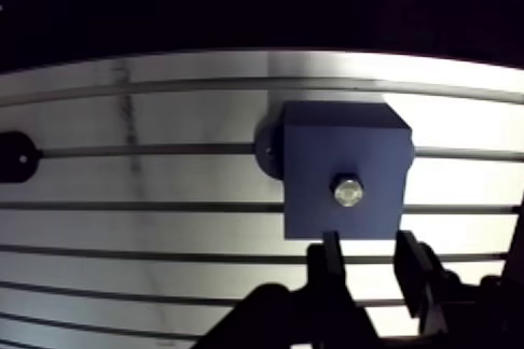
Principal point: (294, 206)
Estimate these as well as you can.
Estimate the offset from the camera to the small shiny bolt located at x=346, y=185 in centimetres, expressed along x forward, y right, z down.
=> 23.9, 3.0, -1.2
